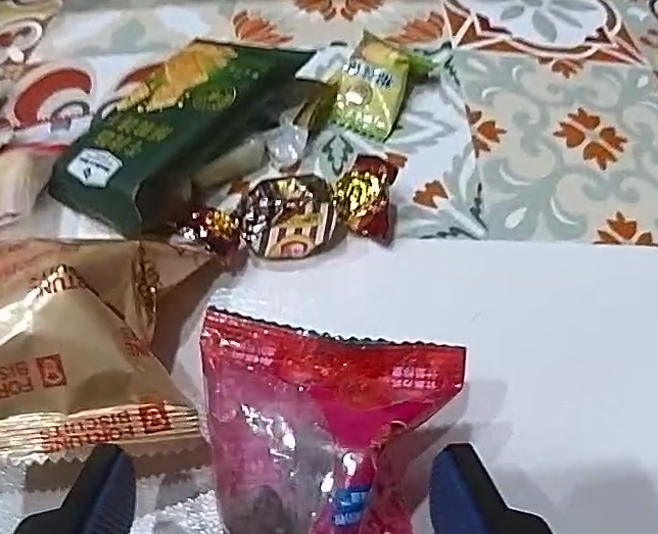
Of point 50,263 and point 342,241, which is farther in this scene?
point 342,241

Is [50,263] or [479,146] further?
[479,146]

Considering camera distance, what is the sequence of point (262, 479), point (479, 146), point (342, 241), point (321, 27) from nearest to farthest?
point (262, 479) < point (342, 241) < point (479, 146) < point (321, 27)

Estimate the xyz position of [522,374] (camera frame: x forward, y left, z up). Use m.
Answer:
(0.159, -0.051, -0.028)

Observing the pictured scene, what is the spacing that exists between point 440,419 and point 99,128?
0.138 metres

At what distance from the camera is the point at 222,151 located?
189 mm

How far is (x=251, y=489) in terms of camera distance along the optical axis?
0.118 m

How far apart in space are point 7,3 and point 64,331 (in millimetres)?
253

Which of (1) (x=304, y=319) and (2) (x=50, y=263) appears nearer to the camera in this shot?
(2) (x=50, y=263)

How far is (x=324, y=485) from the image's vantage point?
114 millimetres

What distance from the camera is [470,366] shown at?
0.160 m

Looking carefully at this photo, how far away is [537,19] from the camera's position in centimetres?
26.0

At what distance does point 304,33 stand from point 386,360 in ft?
0.551

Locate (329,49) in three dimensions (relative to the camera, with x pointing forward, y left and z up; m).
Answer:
(0.242, -0.001, 0.087)

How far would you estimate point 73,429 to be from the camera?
0.121m

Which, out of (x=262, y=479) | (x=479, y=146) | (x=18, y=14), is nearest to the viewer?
(x=262, y=479)

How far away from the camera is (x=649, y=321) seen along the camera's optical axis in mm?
167

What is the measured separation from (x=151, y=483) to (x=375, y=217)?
3.70 inches

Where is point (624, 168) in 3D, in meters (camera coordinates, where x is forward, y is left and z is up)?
(0.203, -0.105, 0.035)

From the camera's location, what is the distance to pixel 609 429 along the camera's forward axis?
148 millimetres

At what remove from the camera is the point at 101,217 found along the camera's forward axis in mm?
181

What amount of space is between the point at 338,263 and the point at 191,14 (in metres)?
0.153

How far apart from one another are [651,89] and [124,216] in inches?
8.33
